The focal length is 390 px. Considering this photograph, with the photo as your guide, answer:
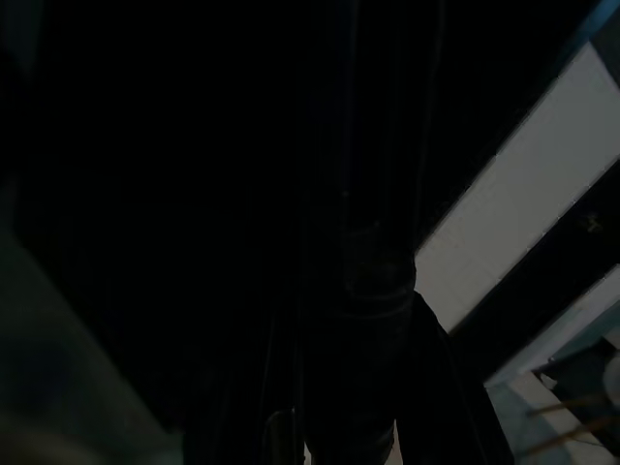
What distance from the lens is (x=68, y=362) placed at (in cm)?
91.2

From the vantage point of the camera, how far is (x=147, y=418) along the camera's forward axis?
902mm

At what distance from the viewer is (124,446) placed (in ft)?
2.78

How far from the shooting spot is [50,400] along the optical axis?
0.85m

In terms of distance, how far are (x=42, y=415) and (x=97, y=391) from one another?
0.345ft

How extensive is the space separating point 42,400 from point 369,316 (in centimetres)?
102.7

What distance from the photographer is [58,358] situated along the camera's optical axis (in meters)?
0.91

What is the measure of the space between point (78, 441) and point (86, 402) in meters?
0.08

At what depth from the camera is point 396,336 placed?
0.246ft

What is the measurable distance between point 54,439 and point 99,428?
7.9cm

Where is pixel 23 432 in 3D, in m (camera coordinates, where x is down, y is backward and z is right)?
(0.411, -0.797, -0.576)

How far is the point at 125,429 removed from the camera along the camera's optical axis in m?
0.87

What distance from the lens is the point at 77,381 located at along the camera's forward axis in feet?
2.93

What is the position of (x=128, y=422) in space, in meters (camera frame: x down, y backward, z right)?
(0.435, -0.880, -0.406)

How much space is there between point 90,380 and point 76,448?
0.465 feet

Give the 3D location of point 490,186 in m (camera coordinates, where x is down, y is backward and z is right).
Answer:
(-0.053, -0.503, 0.231)

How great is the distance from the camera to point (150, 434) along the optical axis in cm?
88.3

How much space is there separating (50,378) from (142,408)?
20.9 cm
